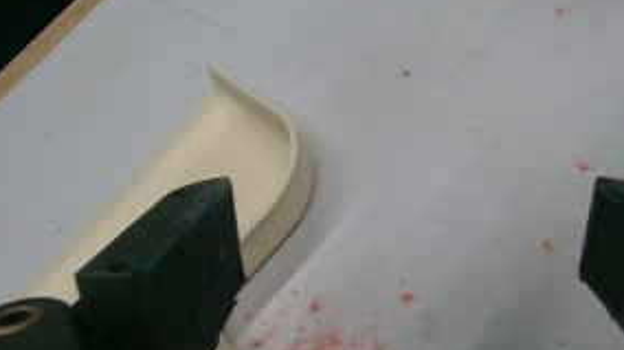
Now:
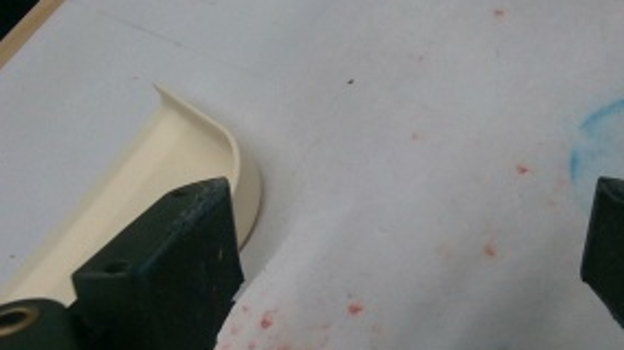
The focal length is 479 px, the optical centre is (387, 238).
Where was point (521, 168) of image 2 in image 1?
[582, 165]
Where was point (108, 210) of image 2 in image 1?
[158, 189]
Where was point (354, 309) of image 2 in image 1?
[407, 297]
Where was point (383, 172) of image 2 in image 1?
[438, 164]
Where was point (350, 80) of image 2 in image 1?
[405, 72]
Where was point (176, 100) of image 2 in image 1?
[231, 84]
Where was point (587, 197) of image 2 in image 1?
out of view
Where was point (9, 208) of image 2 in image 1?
[58, 183]
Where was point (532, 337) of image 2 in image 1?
[592, 334]
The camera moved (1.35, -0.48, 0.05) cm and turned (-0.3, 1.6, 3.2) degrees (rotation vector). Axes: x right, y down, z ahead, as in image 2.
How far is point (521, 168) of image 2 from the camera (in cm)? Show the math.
Same point in image 1: (582, 165)
Lens distortion: small
With the camera's turn undone = (582, 165) rotated by (0.3, -1.6, -3.2) degrees = (562, 153)
Parallax in x = 562 - 521 = 41 px
Pixels from centre = 562 - 387 = 175 px
Depth = (focal length × move right - pixels from centre × move ahead) / parallax = (479 × 1.35 - 175 × 0.05) / 41 = (646.65 - 8.75) / 41 = 637.9 / 41 = 15.6 cm
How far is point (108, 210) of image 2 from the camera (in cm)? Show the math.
Same point in image 1: (158, 189)
Lens distortion: small
With the camera's turn undone = (158, 189) rotated by (0.3, -1.6, -3.2) degrees = (139, 199)
Parallax in x = 139 - 108 = 31 px
Pixels from centre = 139 - 387 = -248 px
Depth = (focal length × move right - pixels from centre × move ahead) / parallax = (479 × 1.35 - (-248) × 0.05) / 31 = (646.65 - (-12.4)) / 31 = 659.05 / 31 = 21.3 cm
